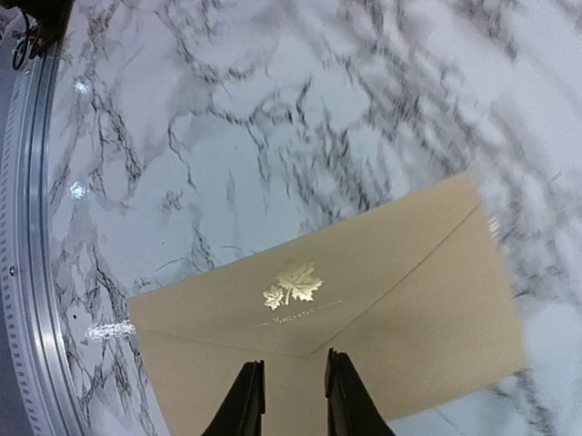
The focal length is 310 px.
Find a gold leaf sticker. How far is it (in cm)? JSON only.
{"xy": [297, 283], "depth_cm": 16.0}
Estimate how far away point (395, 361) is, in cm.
14.0
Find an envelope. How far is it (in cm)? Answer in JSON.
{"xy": [398, 286], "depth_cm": 14.6}
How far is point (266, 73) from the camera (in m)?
0.19
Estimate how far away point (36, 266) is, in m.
0.23
